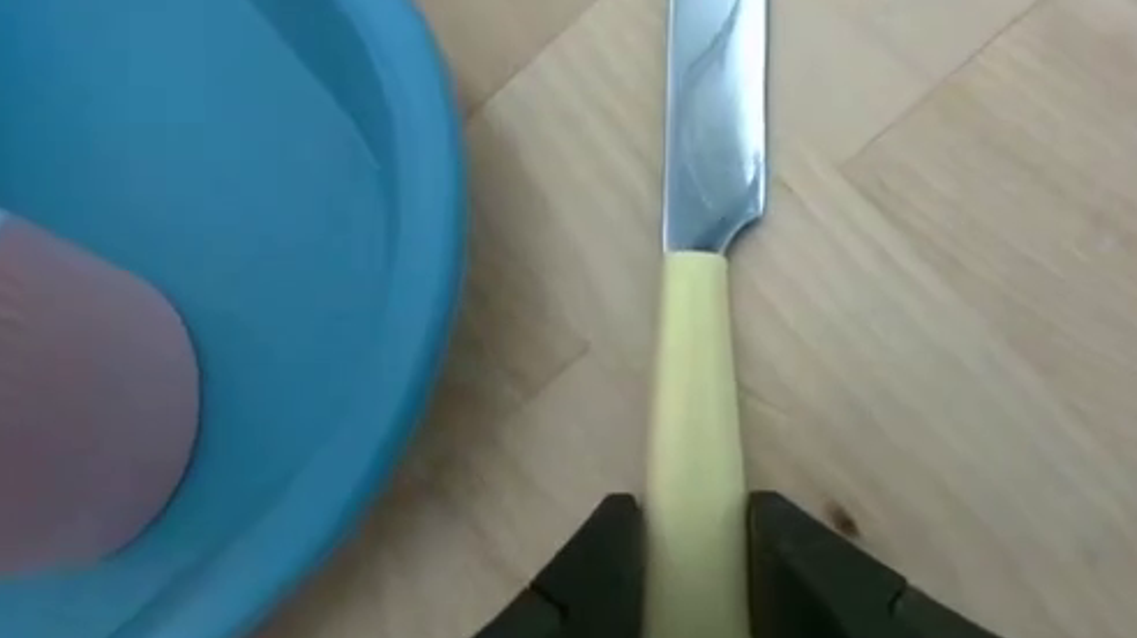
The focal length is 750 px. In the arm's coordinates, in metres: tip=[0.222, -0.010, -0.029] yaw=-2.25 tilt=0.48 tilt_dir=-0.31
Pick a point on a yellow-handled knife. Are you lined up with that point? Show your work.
Yellow-handled knife: pixel (696, 322)
Going straight down, the gripper lands at: (685, 524)
Offset right in the picture ≈ 0.003 m
Offset up in the picture ≈ 0.028 m
Picture right, in the arm's axes = (cos(yaw), sin(yaw)) = (cos(-2.25), sin(-2.25)) = (-0.628, -0.778)
Picture up, in the arm's axes = (-sin(yaw), cos(yaw)) = (0.778, -0.628)
Move = offset right × picture right + offset up × picture up = 0.003 × (-0.628, -0.778) + 0.028 × (0.778, -0.628) = (0.020, -0.020) m
Goal = tip + move = (0.222, -0.010) + (0.020, -0.020) = (0.242, -0.030) m
Length of the move = √(0.020² + (-0.020)²) = 0.028 m
Lined up (within 0.02 m)? 0.028 ≥ 0.02, so no
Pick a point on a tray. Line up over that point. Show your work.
Tray: pixel (370, 162)
Going straight down, the gripper lands at: (685, 524)
Offset right in the picture ≈ -0.051 m
Offset up in the picture ≈ 0.059 m
Picture right, in the arm's axes = (cos(yaw), sin(yaw)) = (cos(-2.25), sin(-2.25)) = (-0.628, -0.778)
Picture up, in the arm's axes = (-sin(yaw), cos(yaw)) = (0.778, -0.628)
Move = offset right × picture right + offset up × picture up = -0.051 × (-0.628, -0.778) + 0.059 × (0.778, -0.628) = (0.078, 0.003) m
Goal = tip + move = (0.222, -0.010) + (0.078, 0.003) = (0.300, -0.007) m
Length of the move = √(0.078² + 0.003²) = 0.078 m
Lined up already (within 0.02 m)? 0.078 ≥ 0.02, so no
